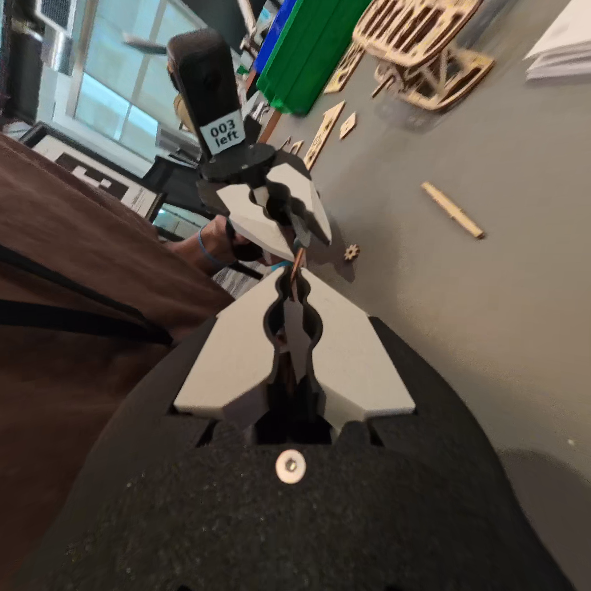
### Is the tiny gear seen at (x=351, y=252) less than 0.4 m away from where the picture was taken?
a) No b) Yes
b

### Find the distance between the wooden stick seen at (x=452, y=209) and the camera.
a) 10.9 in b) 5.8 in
b

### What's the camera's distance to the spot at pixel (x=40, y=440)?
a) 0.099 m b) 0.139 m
b

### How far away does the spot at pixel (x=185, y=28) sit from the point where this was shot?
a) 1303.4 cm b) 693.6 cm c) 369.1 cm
c

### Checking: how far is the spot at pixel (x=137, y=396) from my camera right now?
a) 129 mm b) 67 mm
b

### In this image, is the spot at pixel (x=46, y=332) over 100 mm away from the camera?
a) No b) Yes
b

